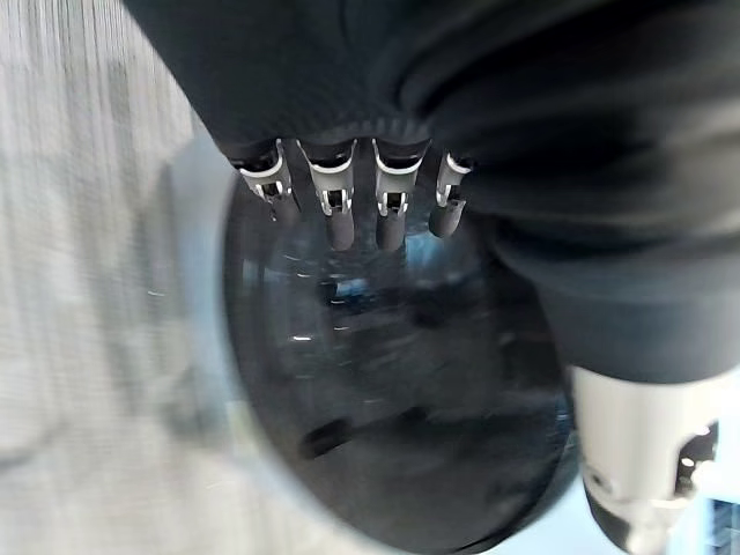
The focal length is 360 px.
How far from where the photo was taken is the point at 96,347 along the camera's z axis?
57.1 cm

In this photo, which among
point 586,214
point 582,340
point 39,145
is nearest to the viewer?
point 586,214

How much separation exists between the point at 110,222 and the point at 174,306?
0.528 feet

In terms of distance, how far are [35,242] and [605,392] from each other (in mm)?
707

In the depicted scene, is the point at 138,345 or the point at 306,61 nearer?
the point at 306,61

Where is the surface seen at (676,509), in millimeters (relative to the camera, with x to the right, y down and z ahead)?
(78, 55, 94)

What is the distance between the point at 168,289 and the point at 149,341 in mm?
92

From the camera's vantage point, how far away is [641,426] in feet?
0.287

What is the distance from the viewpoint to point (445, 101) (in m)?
0.063

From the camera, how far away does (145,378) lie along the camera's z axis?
1.998 feet

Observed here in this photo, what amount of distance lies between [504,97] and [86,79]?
73.6 cm

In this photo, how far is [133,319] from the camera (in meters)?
0.595

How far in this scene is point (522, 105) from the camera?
0.055 m

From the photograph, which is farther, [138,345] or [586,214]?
[138,345]

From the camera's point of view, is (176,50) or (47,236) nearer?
(176,50)

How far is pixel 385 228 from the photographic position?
0.586 feet

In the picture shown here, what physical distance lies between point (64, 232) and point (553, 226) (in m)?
0.695

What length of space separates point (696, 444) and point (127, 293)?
697mm

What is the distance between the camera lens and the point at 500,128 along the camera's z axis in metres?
0.060

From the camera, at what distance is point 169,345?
2.049 ft

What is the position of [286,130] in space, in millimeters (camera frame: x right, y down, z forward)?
(-21, -39, 84)

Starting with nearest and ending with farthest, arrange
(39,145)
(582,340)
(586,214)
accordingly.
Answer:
(586,214) → (582,340) → (39,145)

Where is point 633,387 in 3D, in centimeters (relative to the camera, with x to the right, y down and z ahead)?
(5.9, 2.1, 8.4)
